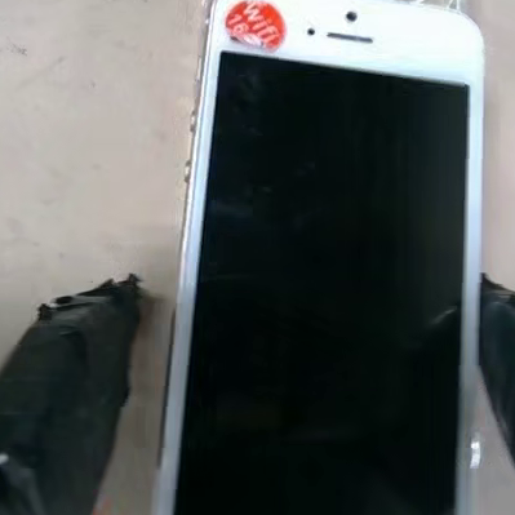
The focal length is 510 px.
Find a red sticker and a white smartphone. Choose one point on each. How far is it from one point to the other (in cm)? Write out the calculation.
Red sticker: at (253, 20), depth ~ 10.1 cm
White smartphone: at (274, 461), depth ~ 8.5 cm
Gap across the image ~ 8.1 cm
Depth gap = 10.1 - 8.5 = 1.6 cm
Total distance = sqrt(gap across the image**2 + depth gap**2) = sqrt(8.1**2 + 1.6**2) = 8.3 cm
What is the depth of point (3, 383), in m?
0.062
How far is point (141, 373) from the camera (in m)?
0.101
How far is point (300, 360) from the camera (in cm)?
8.8
